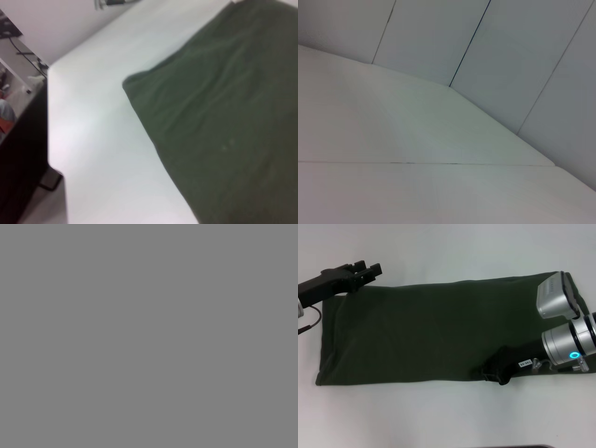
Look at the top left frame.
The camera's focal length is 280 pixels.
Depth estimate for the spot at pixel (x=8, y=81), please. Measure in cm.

354.4 cm

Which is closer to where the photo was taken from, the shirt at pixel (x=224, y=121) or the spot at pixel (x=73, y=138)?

the shirt at pixel (x=224, y=121)

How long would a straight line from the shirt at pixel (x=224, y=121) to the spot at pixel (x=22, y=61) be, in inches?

109.8 in

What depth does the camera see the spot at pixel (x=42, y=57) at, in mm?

728 mm

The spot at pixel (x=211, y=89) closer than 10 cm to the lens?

no

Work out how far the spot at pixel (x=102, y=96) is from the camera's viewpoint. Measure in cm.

46.1 cm

